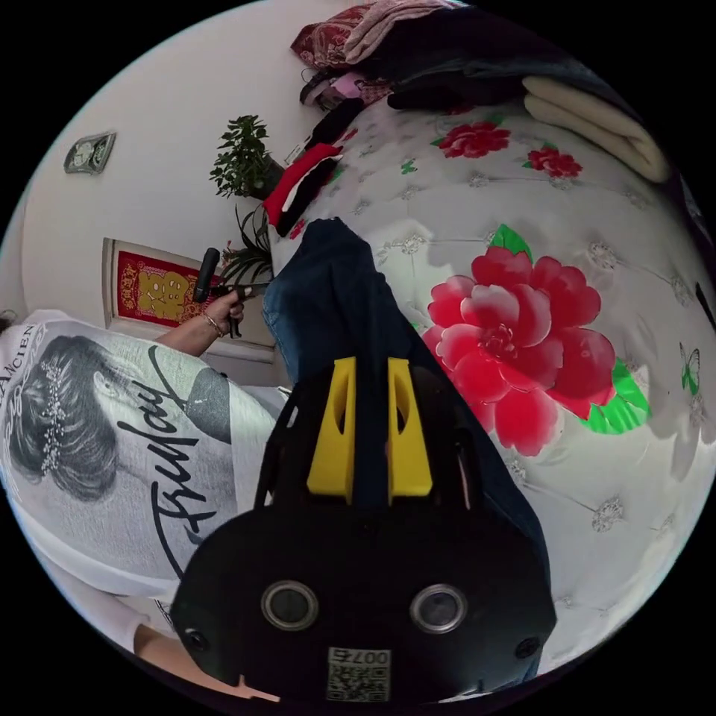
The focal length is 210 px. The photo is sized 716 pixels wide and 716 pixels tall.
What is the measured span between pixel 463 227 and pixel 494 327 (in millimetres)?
114

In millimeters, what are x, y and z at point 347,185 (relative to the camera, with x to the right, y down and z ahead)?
(-24, -369, 337)

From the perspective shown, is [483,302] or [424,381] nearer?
[424,381]

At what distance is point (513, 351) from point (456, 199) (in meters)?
0.182

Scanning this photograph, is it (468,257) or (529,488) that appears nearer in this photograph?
(529,488)

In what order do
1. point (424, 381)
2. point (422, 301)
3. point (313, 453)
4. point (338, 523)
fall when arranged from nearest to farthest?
point (338, 523), point (313, 453), point (424, 381), point (422, 301)

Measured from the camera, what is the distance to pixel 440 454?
66 mm

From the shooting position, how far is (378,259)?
247 mm

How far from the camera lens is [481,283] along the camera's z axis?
15.7 centimetres

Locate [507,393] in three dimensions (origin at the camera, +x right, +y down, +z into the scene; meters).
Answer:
(0.111, 0.021, 0.134)

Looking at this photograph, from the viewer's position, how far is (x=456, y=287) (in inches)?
6.82

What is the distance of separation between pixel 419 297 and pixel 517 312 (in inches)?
3.69

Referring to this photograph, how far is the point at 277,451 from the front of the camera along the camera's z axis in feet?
0.233

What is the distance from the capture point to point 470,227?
166 millimetres

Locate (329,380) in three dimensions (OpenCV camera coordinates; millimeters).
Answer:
(-15, 7, 102)

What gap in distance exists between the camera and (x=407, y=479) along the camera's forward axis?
0.060 m

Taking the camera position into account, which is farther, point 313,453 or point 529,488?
point 529,488

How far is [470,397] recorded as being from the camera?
0.502ft

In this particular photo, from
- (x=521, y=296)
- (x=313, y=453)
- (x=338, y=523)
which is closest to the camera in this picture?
(x=338, y=523)

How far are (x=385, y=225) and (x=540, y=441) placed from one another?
11.61 inches

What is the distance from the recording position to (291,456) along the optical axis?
0.068m

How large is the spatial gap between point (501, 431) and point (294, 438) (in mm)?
144

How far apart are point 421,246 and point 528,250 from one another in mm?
112
